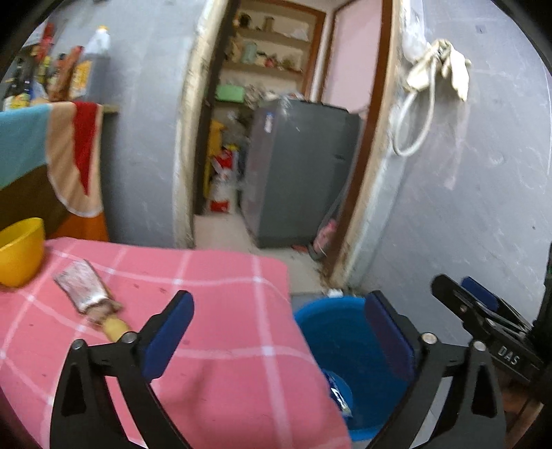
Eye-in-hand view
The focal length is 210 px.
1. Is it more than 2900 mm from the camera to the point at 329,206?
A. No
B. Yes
A
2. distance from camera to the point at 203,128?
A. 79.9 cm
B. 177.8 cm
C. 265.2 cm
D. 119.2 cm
D
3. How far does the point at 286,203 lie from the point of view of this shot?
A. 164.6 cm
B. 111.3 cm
B
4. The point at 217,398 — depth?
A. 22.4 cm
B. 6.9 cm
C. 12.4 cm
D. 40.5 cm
C
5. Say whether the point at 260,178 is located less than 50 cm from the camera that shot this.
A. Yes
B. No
B
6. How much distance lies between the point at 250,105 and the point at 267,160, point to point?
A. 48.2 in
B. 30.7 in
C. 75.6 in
B
